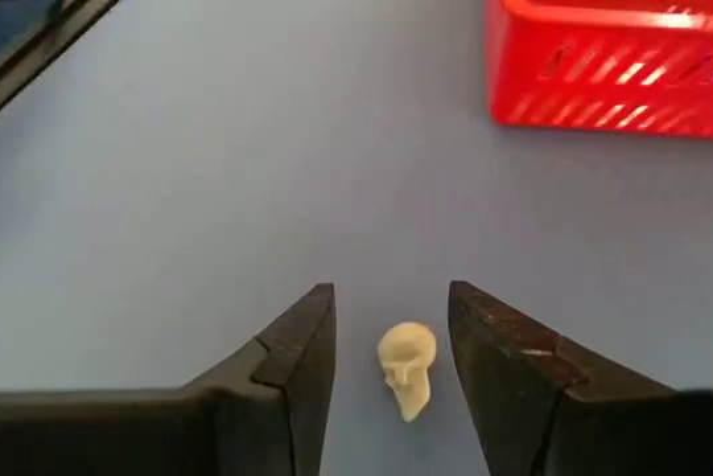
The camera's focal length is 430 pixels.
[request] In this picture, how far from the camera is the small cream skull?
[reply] 11.6 centimetres
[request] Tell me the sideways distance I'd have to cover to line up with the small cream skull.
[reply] 0.4 centimetres to the right
